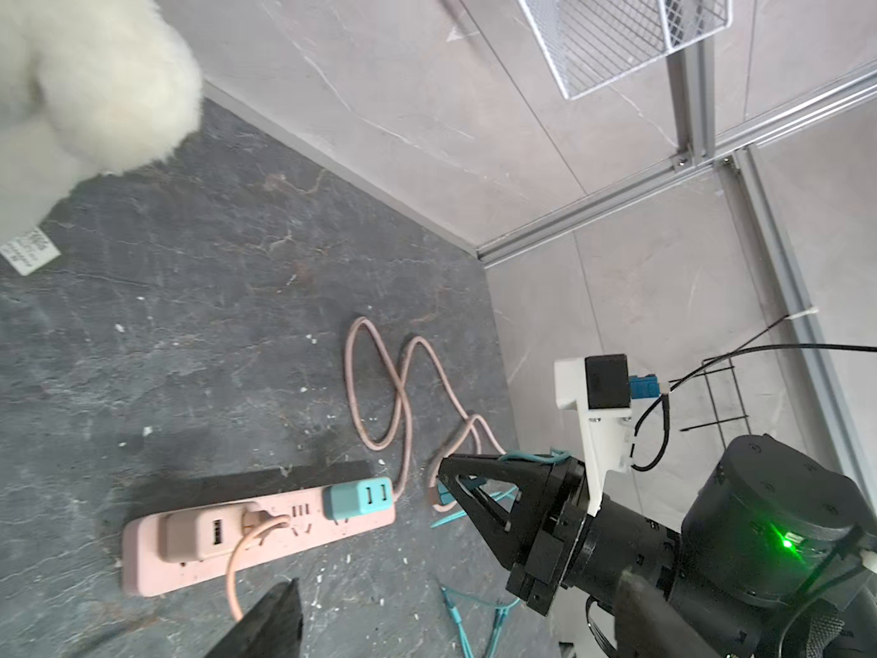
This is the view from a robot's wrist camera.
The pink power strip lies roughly 9.7 inches from the fingertips.
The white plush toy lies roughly 8.1 inches from the fingertips.
